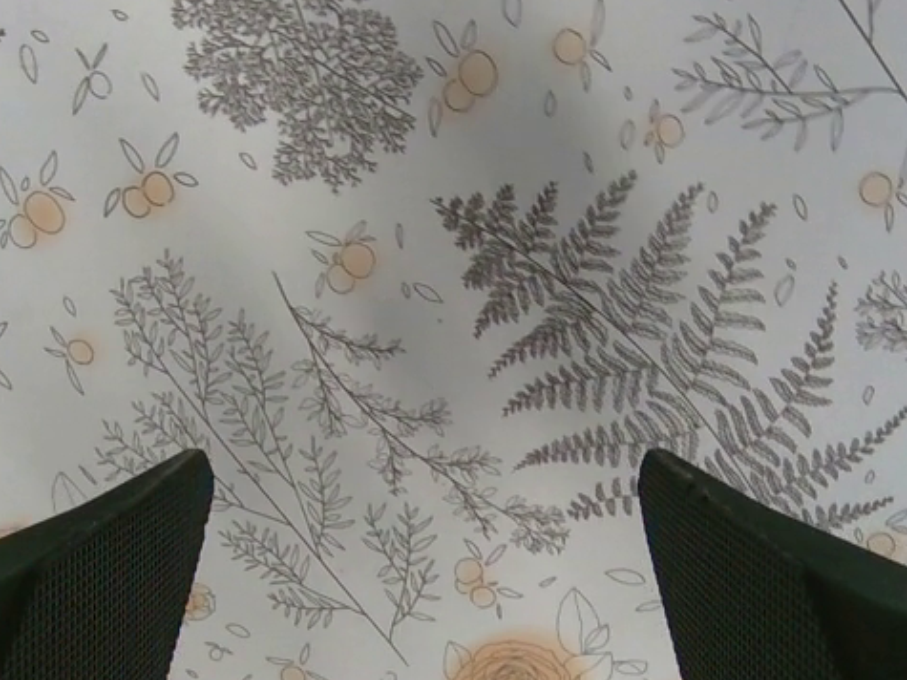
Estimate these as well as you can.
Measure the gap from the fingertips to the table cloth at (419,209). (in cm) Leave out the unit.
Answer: 9
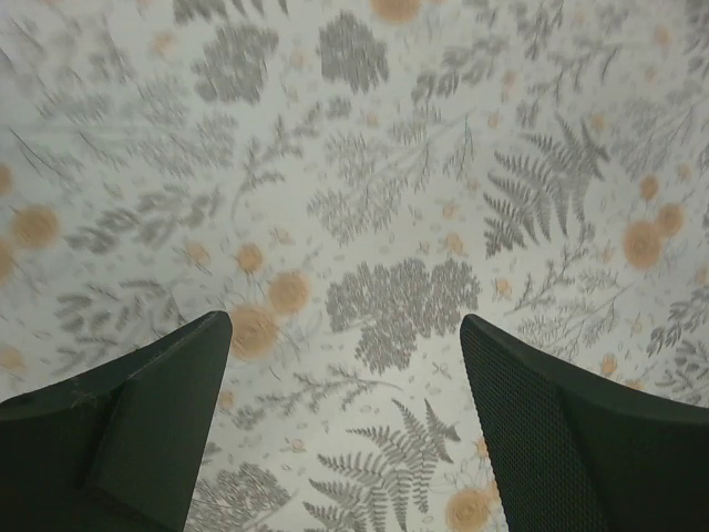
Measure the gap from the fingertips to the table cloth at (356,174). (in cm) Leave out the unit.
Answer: 21
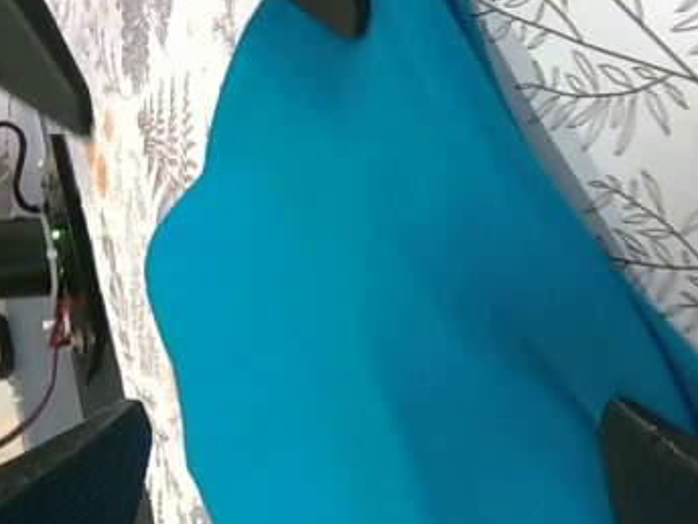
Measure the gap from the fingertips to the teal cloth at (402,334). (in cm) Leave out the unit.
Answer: 5
